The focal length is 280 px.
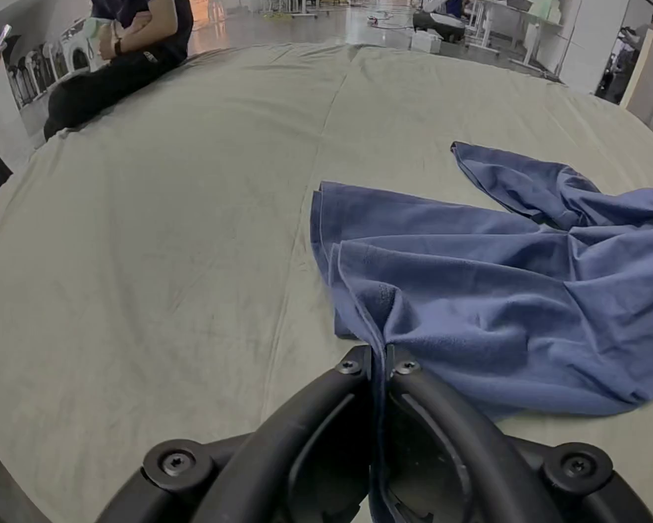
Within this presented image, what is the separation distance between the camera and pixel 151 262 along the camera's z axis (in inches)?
9.80

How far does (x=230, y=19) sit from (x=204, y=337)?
6602 millimetres

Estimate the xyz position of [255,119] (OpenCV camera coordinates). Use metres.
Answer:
(-0.119, -0.217, 0.402)

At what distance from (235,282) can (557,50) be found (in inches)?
158.76

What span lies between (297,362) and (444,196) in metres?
0.225

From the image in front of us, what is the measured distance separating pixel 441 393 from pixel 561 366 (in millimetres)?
159

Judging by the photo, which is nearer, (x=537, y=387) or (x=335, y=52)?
(x=537, y=387)

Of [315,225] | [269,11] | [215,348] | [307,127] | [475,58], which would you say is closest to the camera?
[215,348]

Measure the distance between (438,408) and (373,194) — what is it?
0.737 feet

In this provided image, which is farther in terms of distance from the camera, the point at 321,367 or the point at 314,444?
the point at 321,367

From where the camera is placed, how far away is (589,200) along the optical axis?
0.217 m

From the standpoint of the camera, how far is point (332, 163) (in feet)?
1.059

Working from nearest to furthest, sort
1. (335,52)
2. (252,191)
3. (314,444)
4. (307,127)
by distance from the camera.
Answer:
1. (314,444)
2. (252,191)
3. (307,127)
4. (335,52)

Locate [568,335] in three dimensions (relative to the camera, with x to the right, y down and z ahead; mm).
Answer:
(181, 65, 159)

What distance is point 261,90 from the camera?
0.478m

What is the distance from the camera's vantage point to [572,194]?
9.28 inches

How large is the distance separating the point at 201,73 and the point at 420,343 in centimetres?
81.0

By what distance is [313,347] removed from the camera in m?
0.201

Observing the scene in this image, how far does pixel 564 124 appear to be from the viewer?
16.06 inches

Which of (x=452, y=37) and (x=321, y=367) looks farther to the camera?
(x=452, y=37)

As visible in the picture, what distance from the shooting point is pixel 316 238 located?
25.0 cm

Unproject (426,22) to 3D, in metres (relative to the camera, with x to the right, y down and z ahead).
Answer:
(1.130, -2.981, 2.489)

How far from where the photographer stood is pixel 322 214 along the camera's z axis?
25.8 cm
